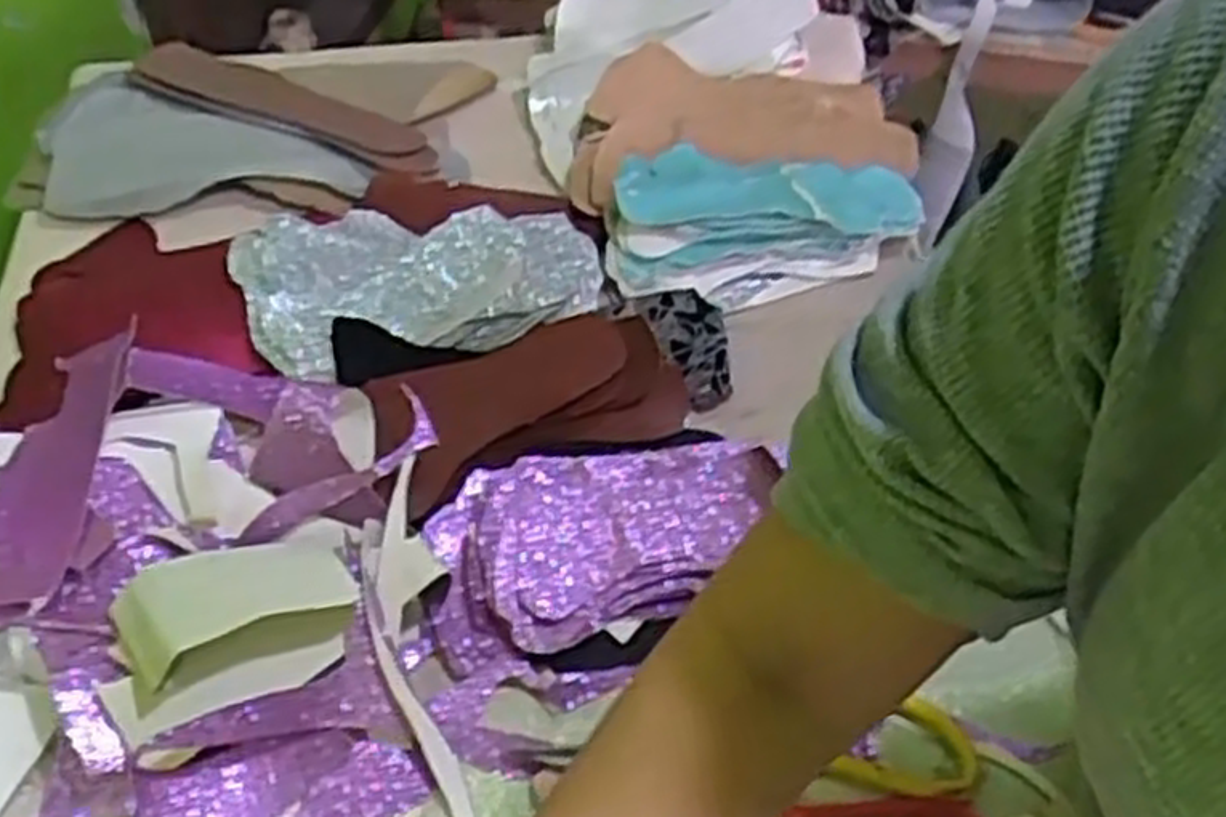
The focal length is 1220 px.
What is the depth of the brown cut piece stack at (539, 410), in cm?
68.4
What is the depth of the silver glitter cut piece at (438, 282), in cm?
75.4
